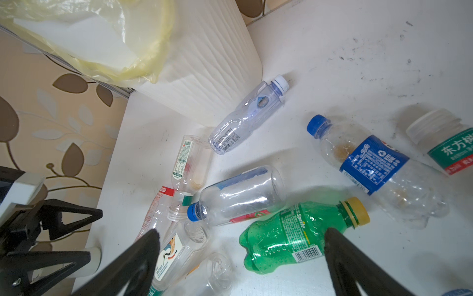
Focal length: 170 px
If depth keying removed only the more distant of the green bottle @ (284, 239) and the blue-labelled bottle @ (261, 103), would the blue-labelled bottle @ (261, 103) disappear from the picture?
a) no
b) yes
Answer:
b)
Compared with the blue-labelled bottle @ (261, 103), does the green bottle @ (284, 239) need the focus ring turned more toward minimum focus?
a) no
b) yes
Answer:
b)
Would a rule saying the gripper must be to the right of the green bottle @ (284, 239), in the camera's view, be satisfied?
a) yes
b) no
Answer:
b)
